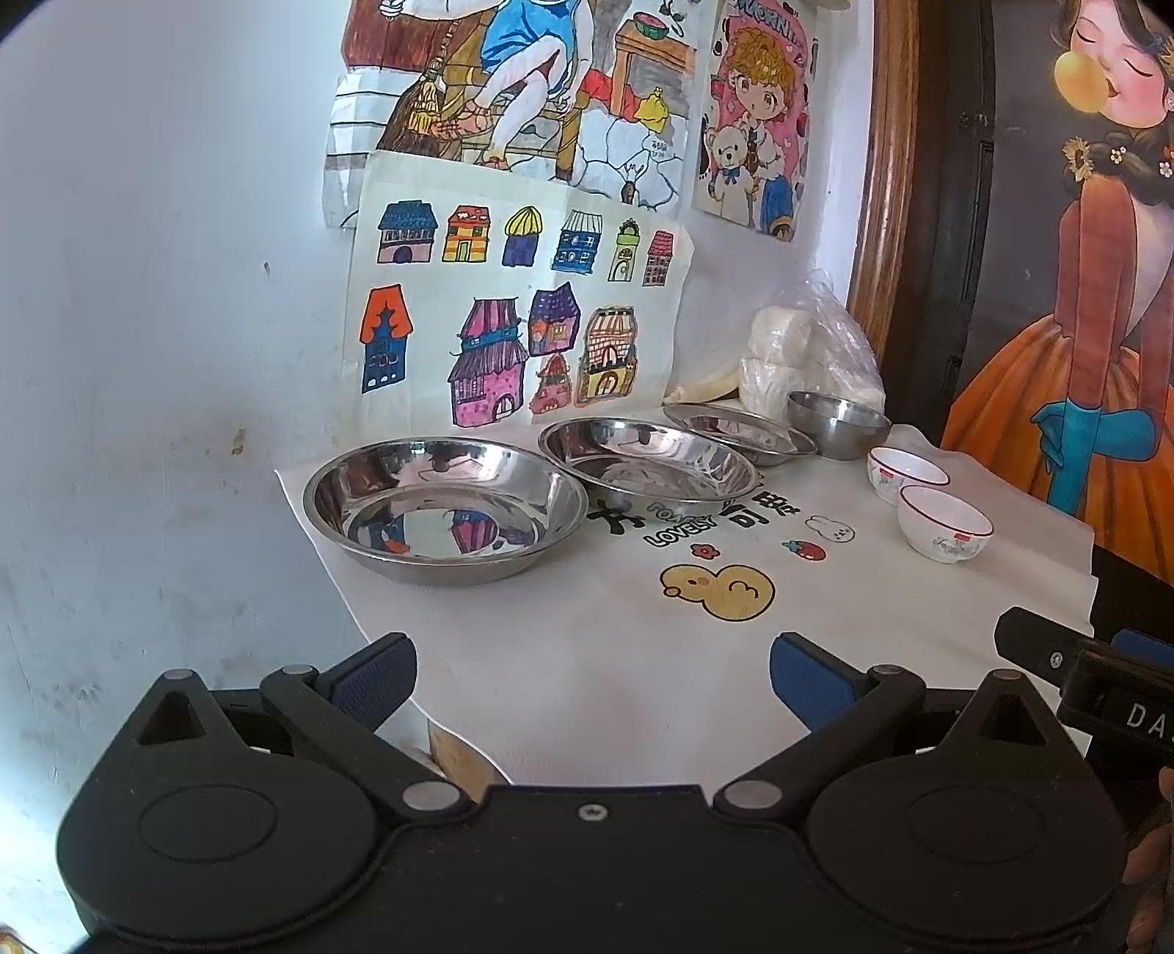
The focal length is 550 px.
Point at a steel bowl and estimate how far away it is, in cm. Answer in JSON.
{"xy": [637, 468], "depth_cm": 43.2}
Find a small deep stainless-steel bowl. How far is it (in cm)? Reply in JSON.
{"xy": [845, 428], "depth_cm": 52.3}
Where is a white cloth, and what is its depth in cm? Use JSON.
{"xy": [569, 667], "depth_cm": 23.6}
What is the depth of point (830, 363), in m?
0.610
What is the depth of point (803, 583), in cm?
32.4
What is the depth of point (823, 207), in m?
0.727
